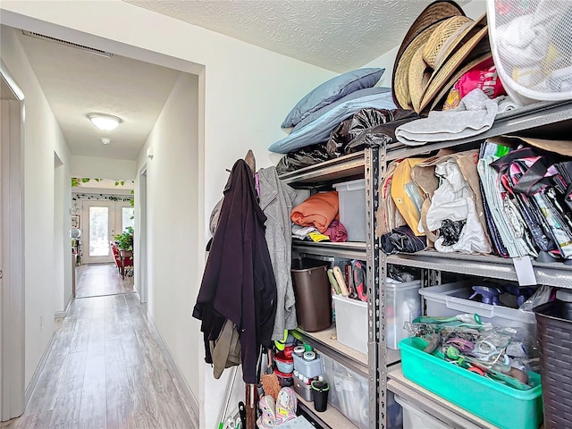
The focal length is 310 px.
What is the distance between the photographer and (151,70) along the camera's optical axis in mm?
2400

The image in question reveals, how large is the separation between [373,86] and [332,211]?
684 mm

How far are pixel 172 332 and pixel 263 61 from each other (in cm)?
248

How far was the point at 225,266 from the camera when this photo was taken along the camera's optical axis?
1361 millimetres

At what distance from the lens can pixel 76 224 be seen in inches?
403

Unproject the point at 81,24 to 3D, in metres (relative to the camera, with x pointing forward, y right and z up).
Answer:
(1.40, -0.93, 0.87)

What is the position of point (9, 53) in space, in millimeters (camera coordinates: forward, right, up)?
(1901, -1720, 1003)

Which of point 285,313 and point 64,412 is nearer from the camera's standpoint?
point 285,313

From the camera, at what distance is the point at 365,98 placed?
4.49 feet

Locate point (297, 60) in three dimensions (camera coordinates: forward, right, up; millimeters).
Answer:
(2014, 74, 1016)

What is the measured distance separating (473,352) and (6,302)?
106 inches

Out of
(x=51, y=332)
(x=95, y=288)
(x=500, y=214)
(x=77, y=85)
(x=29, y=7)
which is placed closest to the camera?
(x=500, y=214)

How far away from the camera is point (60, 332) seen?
12.4 ft

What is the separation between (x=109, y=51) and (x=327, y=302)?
171 centimetres

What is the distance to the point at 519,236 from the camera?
73 cm

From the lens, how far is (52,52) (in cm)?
217

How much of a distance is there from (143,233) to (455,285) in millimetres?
4865

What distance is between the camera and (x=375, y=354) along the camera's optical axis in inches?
45.0

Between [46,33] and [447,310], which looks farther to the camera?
[46,33]

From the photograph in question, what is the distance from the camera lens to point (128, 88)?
273 cm

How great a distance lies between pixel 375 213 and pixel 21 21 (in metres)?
1.71

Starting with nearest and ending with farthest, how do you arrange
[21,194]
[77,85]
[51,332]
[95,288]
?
[21,194]
[77,85]
[51,332]
[95,288]

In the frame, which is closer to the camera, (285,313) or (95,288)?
(285,313)
